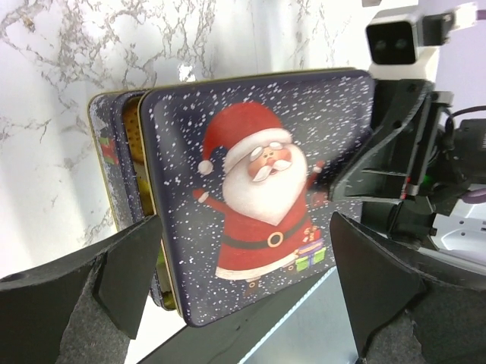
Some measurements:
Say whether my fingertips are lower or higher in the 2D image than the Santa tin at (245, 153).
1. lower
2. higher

1

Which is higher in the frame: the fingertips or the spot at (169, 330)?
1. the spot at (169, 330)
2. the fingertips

2

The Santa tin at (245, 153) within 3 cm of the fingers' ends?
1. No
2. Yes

1

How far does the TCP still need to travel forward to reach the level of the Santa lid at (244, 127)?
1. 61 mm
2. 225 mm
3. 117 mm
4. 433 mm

1

